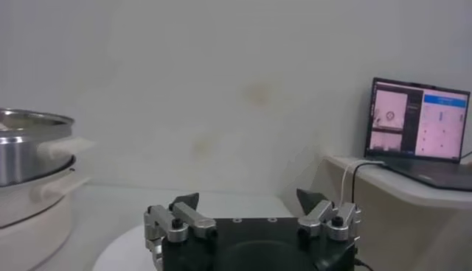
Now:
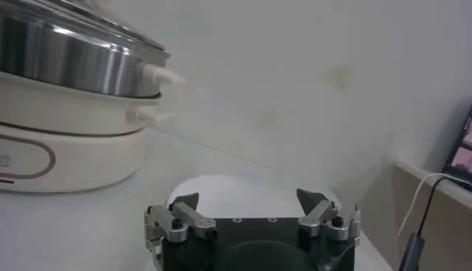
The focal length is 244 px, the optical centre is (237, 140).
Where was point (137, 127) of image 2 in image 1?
[51, 201]
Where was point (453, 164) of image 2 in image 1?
[371, 147]
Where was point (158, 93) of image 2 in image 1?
[71, 159]
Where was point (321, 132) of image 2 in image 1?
[254, 147]
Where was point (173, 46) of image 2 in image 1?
[92, 100]
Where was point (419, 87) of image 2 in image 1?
[326, 87]
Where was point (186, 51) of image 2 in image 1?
[107, 102]
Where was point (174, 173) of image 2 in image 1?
[111, 229]
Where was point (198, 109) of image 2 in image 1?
[132, 154]
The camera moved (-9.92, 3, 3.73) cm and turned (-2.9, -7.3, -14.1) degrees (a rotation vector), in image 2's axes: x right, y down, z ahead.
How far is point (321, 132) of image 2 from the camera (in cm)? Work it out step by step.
Same point in image 1: (254, 147)
Lens distortion: small
With the camera's turn undone = (254, 147) rotated by (2.9, 7.3, 14.1) degrees = (285, 143)
Shift in x = 285 - 321 = -36 px
Pixels from centre = 285 - 237 = 48 px
Depth = (focal length * move right - pixels from centre * move ahead) / shift = (244 * (-9.92) - 48 * 3.73) / (-36) = (-2420.48 - 179.04) / (-36) = -2599.52 / (-36) = 72.2 cm
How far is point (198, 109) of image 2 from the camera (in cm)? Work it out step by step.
Same point in image 1: (132, 154)
Lens distortion: small
With the camera's turn undone = (132, 154) rotated by (2.9, 7.3, 14.1) degrees = (168, 120)
Shift in x = 168 - 198 = -30 px
Pixels from centre = 168 - 237 = -69 px
Depth = (focal length * move right - pixels from centre * move ahead) / shift = (244 * (-9.92) - (-69) * 3.73) / (-30) = (-2420.48 - (-257.37)) / (-30) = -2163.11 / (-30) = 72.1 cm
